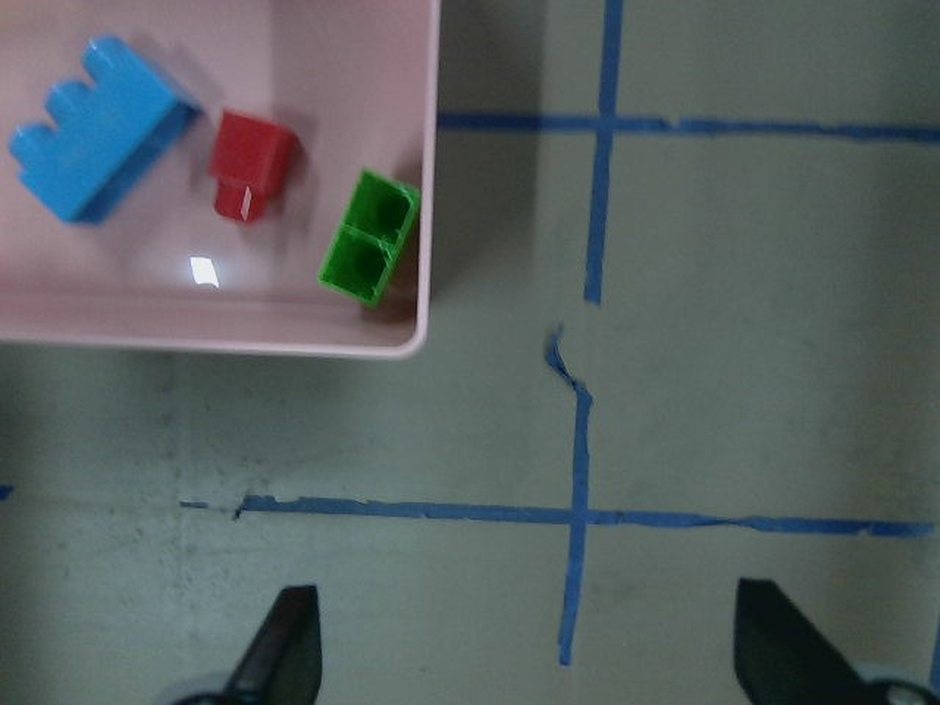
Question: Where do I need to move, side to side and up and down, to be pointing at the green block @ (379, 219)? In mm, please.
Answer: left by 62 millimeters, up by 105 millimeters

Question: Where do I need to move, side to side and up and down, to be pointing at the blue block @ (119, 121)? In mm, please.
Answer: left by 197 millimeters, up by 156 millimeters

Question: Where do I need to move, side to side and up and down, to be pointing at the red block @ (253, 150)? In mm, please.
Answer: left by 127 millimeters, up by 141 millimeters

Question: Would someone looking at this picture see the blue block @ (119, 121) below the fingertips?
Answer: nope

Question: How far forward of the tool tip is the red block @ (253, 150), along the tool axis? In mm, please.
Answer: ~213 millimeters

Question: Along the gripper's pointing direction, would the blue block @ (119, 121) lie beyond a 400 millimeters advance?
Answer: nope

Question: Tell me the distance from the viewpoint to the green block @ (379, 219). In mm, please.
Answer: ~363 millimeters

